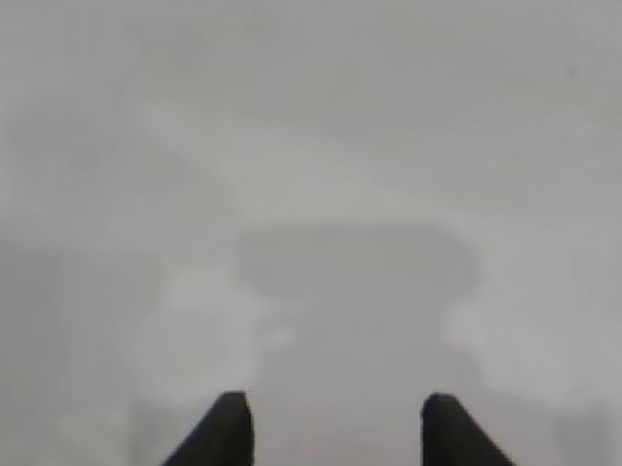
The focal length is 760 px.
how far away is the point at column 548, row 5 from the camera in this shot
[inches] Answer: Maybe 12.1 inches.
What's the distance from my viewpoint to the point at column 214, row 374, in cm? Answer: That's 29.0 centimetres.
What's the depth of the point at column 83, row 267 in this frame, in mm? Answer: That's 301 millimetres.
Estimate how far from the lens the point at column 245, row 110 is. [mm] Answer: That's 308 millimetres.
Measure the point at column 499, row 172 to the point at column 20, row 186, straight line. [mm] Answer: Somewhere around 189 millimetres.
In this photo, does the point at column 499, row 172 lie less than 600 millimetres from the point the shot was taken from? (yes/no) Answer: Yes.
